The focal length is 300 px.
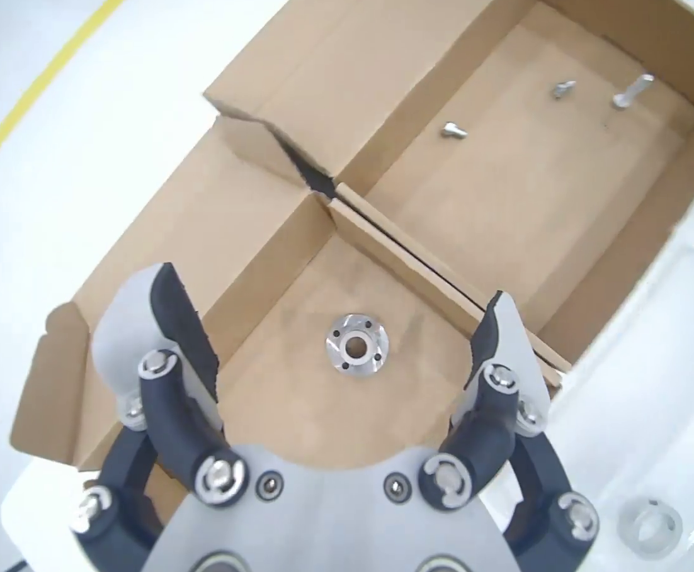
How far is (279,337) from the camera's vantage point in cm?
28.8

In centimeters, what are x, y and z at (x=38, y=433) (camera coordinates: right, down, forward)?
(-26.6, 12.8, 23.2)

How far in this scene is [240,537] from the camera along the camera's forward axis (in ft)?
0.17

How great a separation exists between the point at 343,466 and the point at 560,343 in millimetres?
209

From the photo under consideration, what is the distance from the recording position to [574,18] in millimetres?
282

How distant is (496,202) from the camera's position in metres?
0.28

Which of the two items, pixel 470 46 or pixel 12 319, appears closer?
pixel 470 46

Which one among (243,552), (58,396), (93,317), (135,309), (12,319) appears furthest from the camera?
(12,319)

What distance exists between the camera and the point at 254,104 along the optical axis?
34.7 centimetres

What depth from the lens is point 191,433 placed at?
0.212 ft

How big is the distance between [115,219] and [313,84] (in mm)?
1179

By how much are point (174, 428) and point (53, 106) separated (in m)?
1.83

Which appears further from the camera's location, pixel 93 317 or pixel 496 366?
pixel 93 317

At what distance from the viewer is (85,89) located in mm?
1136

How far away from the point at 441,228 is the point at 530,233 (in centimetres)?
8.0

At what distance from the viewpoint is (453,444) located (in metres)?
0.07

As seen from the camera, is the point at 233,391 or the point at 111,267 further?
the point at 111,267

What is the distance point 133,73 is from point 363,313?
152.8 cm

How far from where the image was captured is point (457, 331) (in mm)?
273

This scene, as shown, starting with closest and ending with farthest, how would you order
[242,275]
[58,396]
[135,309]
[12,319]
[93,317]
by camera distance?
[135,309]
[242,275]
[58,396]
[93,317]
[12,319]

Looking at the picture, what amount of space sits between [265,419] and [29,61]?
203.4 centimetres

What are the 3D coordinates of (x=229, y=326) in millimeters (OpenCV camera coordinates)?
(-103, 36, 261)

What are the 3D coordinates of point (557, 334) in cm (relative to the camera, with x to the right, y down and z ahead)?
(17.0, 3.9, 24.5)
